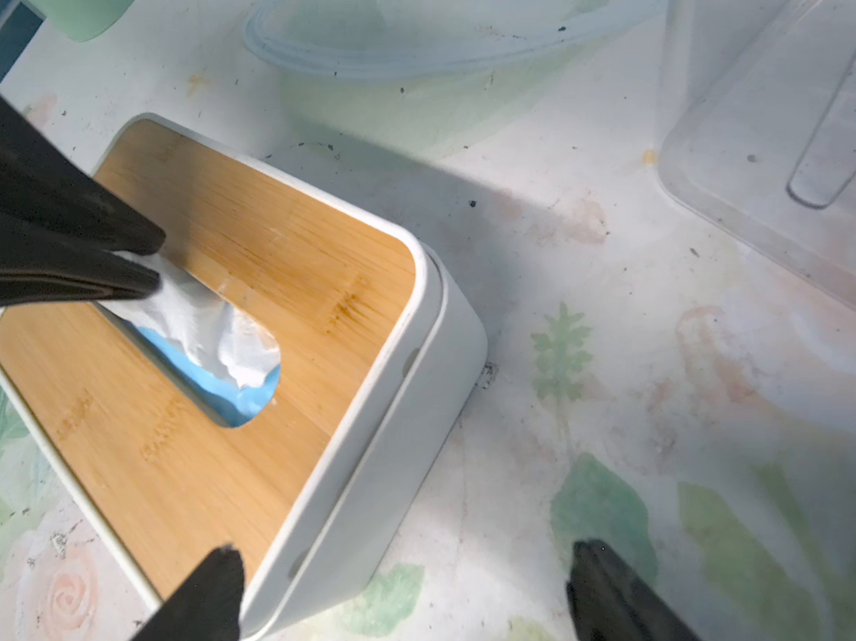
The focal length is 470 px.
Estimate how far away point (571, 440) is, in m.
0.167
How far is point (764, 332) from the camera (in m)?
0.155
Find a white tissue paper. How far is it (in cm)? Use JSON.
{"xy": [187, 313], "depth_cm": 15.4}
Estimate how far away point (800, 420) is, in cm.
14.4
